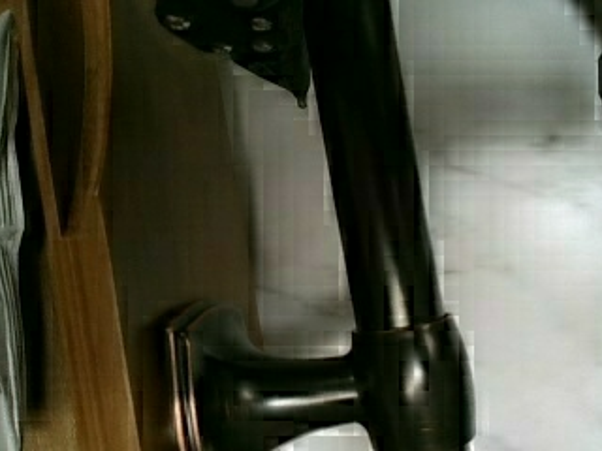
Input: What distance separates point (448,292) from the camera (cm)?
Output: 21 centimetres
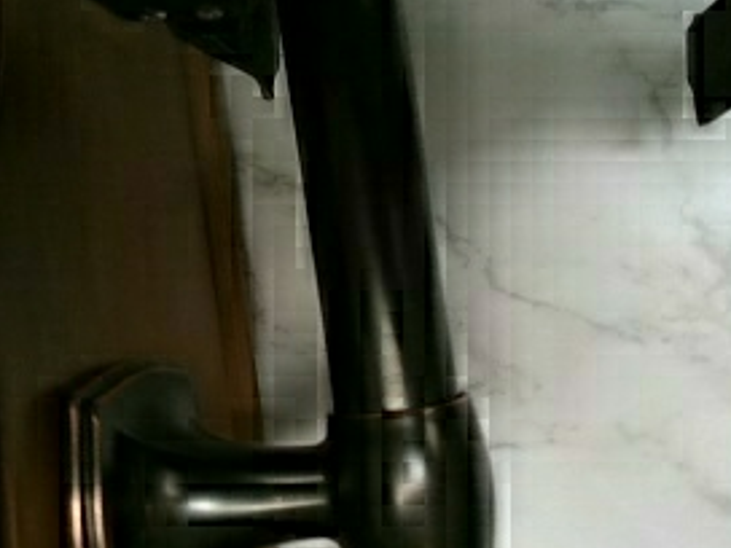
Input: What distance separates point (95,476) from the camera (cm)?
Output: 12 centimetres
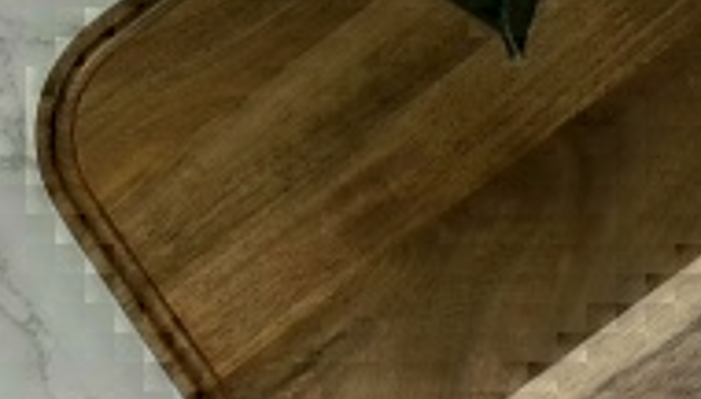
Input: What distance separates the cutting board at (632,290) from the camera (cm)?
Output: 42 centimetres
